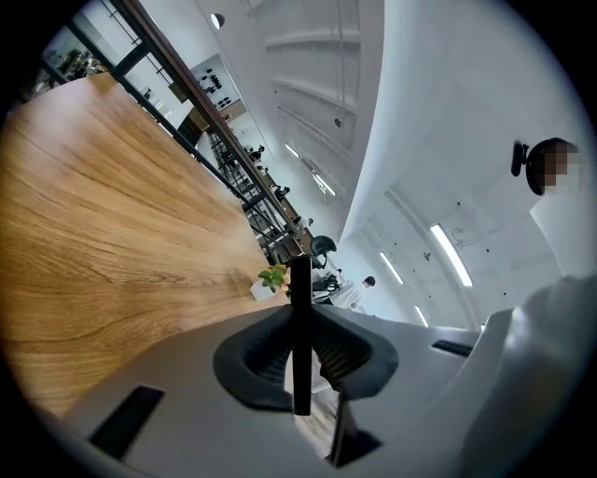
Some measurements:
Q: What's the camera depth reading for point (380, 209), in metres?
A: 3.64 m
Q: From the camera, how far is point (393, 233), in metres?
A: 3.72 m
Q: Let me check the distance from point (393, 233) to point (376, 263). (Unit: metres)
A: 1.59 m
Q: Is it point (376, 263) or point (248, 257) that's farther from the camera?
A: point (376, 263)
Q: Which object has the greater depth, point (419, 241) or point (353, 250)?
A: point (353, 250)
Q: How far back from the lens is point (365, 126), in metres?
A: 1.10 m
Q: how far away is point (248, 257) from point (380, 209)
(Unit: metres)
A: 4.07 m
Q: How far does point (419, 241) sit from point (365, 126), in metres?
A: 3.15 m
